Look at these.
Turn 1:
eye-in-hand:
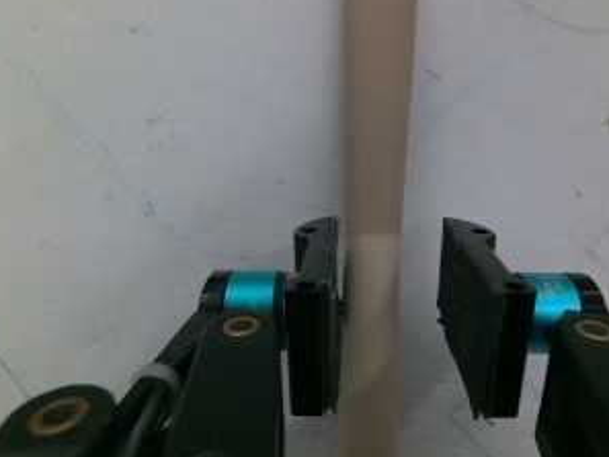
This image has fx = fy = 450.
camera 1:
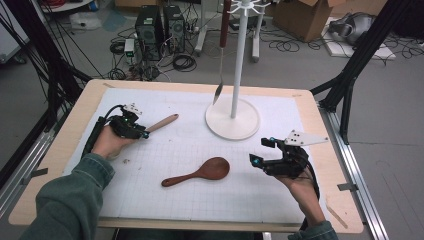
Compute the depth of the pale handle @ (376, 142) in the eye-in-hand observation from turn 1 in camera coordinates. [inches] 4.6 inches
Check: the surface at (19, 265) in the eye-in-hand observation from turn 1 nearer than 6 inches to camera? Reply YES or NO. YES
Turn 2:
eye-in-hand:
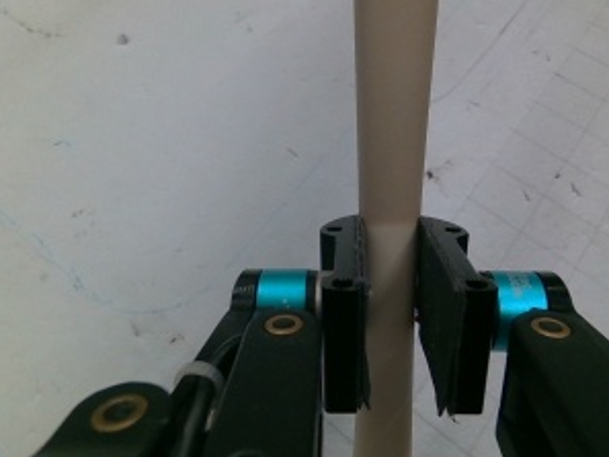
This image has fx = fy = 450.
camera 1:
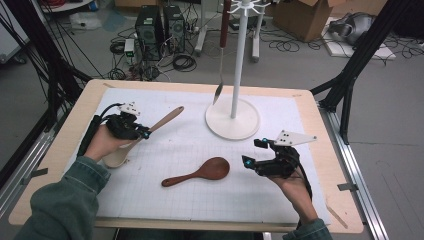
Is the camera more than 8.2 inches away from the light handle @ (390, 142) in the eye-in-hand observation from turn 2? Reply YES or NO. NO
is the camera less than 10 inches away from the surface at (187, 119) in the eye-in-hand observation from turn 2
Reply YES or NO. YES
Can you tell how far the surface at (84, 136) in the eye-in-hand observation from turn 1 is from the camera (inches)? 5.5 inches
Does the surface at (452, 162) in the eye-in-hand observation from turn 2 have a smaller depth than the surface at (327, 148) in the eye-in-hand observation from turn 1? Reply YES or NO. NO
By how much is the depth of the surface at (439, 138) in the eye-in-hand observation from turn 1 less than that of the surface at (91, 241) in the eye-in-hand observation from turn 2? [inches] 1.8 inches
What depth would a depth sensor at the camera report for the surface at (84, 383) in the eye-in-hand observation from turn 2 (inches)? 6.1 inches
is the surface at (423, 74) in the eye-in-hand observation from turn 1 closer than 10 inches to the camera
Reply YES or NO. YES
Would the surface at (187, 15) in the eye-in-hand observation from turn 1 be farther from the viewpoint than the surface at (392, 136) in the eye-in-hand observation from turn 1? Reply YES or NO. YES
